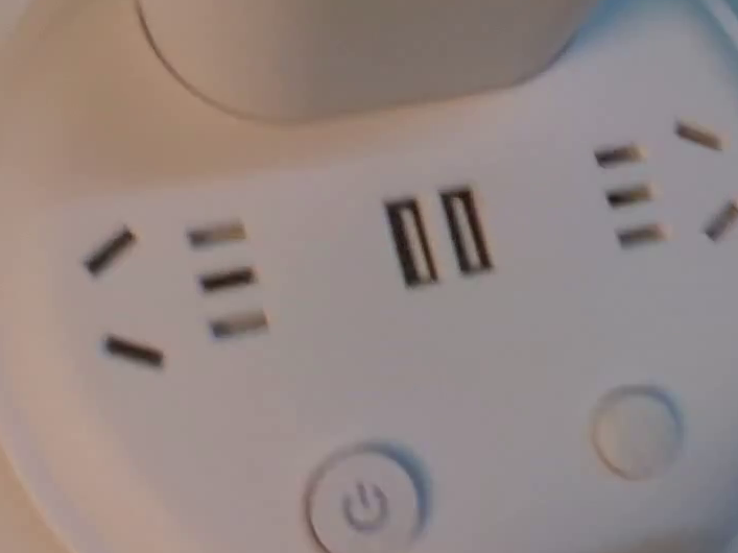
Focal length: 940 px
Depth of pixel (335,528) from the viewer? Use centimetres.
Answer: 13.4 centimetres
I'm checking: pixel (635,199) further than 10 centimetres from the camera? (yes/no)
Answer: yes
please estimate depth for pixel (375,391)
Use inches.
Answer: 5.5 inches
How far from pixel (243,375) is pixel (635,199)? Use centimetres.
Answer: 6.9 centimetres
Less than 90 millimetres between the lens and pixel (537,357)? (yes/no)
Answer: no
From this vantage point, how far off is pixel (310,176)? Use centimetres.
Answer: 14.7 centimetres
